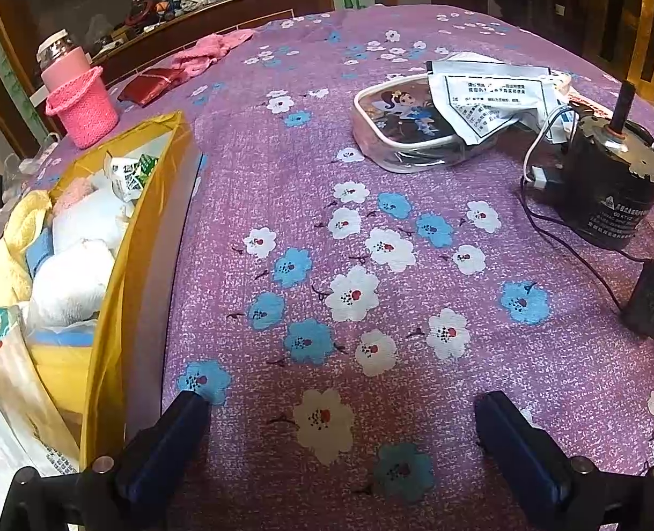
What distance is the spot at (352,459) from the camera at?
=> 9.8 cm.
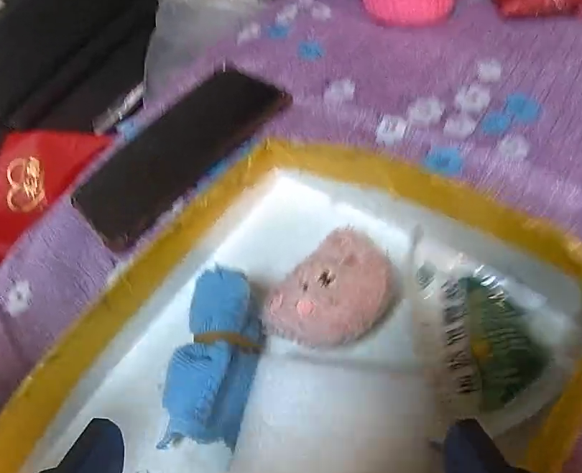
What distance is the spot at (465,431) from the camera at?
=> 9.3 cm.
